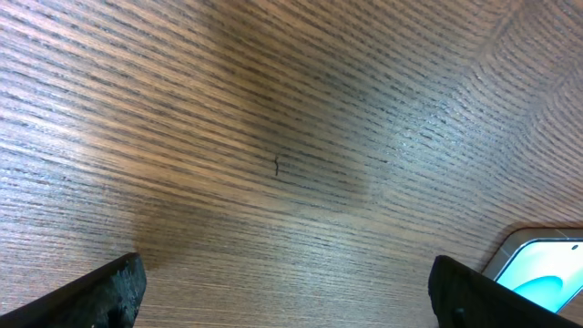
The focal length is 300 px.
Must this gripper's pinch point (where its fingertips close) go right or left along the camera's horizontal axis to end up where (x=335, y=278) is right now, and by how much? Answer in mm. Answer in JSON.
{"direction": "right", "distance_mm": 20}

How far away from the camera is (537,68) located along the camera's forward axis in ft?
0.315

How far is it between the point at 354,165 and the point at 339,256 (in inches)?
1.69

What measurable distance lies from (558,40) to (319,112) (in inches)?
3.16

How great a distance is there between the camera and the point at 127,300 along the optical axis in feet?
0.280

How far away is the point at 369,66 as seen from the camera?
83 millimetres

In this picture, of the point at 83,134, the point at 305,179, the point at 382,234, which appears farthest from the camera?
the point at 382,234

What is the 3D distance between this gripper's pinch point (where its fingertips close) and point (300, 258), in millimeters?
21

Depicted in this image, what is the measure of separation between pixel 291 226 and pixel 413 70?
0.212 feet

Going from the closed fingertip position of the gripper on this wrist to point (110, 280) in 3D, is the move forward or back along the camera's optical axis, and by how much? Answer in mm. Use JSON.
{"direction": "back", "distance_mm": 18}

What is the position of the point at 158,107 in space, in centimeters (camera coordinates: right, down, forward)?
(-3.5, -1.5, 7.6)

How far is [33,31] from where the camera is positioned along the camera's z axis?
6.2 centimetres

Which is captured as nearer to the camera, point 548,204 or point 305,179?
point 305,179

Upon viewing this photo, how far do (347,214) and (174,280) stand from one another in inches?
2.67

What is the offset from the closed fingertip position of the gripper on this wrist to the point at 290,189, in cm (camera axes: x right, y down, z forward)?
(0.0, -2.6, 0.3)

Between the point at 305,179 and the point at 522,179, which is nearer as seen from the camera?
the point at 305,179

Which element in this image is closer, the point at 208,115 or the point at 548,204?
the point at 208,115

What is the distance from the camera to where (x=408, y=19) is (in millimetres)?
79

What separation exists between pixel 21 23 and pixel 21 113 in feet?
0.068

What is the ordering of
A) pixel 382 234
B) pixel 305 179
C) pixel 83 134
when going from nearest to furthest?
1. pixel 83 134
2. pixel 305 179
3. pixel 382 234

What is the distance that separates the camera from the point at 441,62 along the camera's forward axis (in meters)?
0.087

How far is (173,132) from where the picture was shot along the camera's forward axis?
0.080 meters

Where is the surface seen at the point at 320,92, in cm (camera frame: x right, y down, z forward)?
(0.8, -2.1, 8.4)

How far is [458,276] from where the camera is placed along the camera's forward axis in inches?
3.16

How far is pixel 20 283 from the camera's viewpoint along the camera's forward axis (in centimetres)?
9.4

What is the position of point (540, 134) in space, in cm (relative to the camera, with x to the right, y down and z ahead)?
(9.5, -1.2, 11.2)
